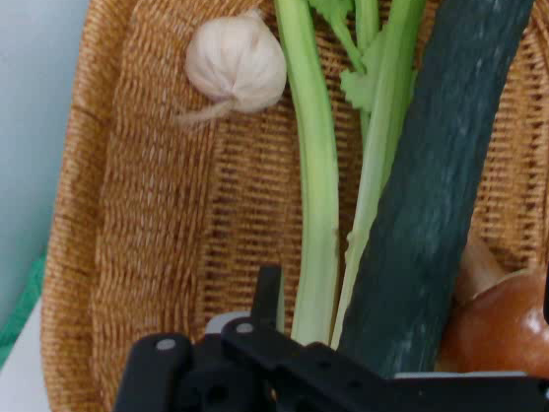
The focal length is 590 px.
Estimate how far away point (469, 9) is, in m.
0.229
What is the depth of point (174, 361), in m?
0.123
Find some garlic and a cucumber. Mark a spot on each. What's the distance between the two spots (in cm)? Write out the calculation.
Garlic: pixel (235, 65), depth ≈ 27.5 cm
Cucumber: pixel (444, 173), depth ≈ 22.5 cm
Gap in the image plane ≈ 10.1 cm
Depth gap = 27.5 - 22.5 = 5.0 cm
Straight-line distance = √(gap in the image plane² + depth gap²) = √(10.1² + 5.0²) = 11.3 cm
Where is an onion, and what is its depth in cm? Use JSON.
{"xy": [508, 327], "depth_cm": 21.3}
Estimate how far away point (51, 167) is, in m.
0.320
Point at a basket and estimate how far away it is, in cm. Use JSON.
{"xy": [107, 225], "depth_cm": 28.1}
